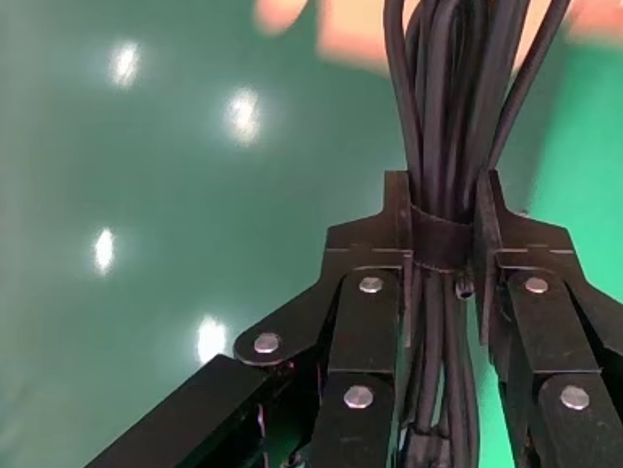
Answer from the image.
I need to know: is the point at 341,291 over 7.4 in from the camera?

nope

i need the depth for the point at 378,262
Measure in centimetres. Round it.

13

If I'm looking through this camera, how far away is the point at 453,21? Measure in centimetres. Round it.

14

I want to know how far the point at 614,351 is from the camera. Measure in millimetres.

104

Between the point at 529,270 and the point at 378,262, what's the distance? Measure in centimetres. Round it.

3

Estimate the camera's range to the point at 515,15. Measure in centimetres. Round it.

14

